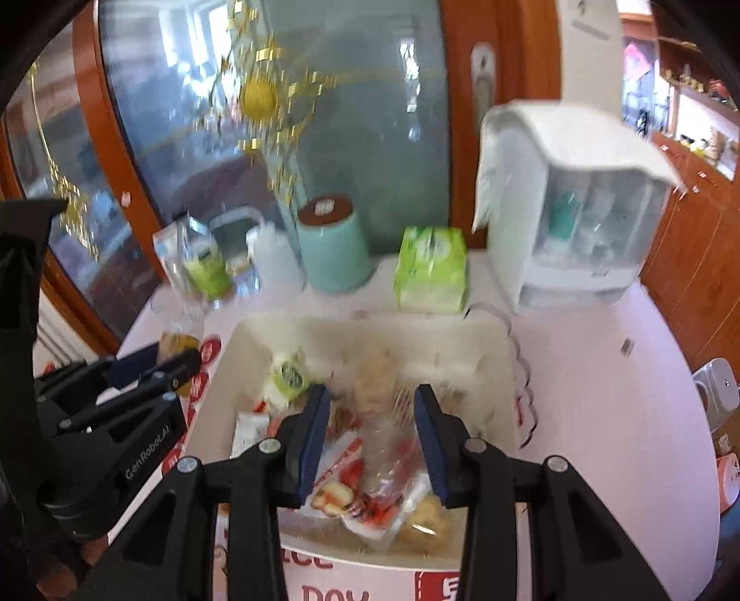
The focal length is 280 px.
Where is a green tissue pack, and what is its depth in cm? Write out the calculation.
Location: (430, 280)
Edge pixels: (396, 268), (466, 271)
Apparent size = √((466 − 396)² + (271 − 268)²) = 70 px
Physical size ≈ 10.2 cm
Distance from the camera = focal length × physical size / apparent size = 280 × 10.2 / 70 = 40.8 cm
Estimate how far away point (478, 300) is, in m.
0.421
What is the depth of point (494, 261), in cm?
42.3
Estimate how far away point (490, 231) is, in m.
0.417
